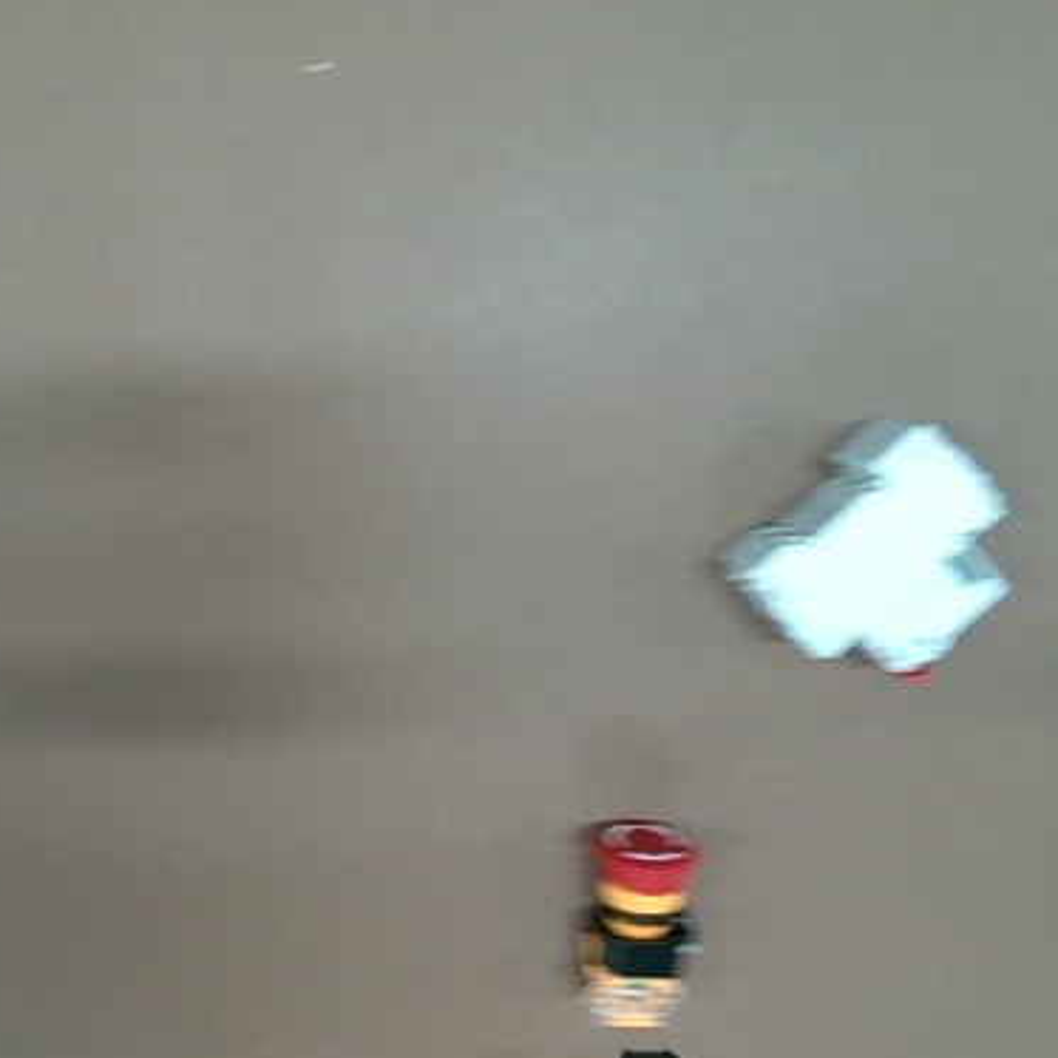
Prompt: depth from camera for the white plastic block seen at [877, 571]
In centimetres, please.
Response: about 37.5 cm

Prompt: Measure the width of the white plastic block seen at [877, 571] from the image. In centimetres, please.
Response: about 8.2 cm

